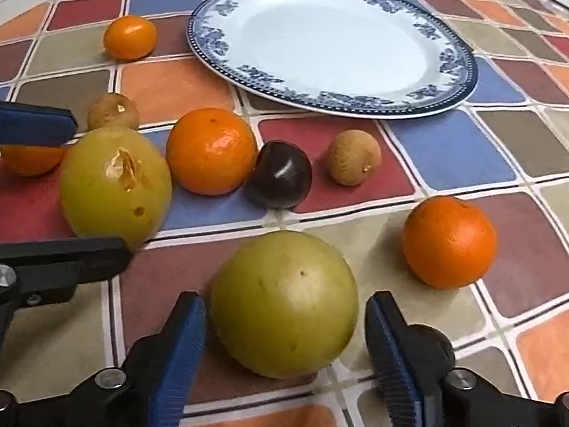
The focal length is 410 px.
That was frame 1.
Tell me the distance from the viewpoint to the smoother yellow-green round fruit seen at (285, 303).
Approx. 0.111 metres.

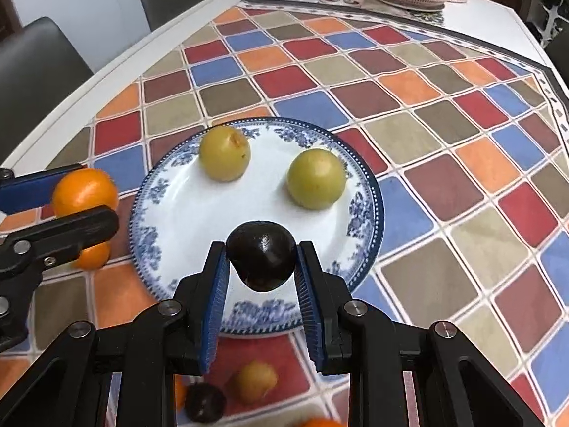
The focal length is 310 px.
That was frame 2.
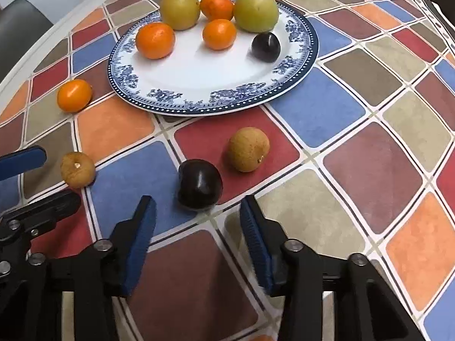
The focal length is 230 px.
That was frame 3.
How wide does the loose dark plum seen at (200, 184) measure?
Approx. 0.025 metres.

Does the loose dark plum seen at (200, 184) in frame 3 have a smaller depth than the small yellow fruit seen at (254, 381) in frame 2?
Yes.

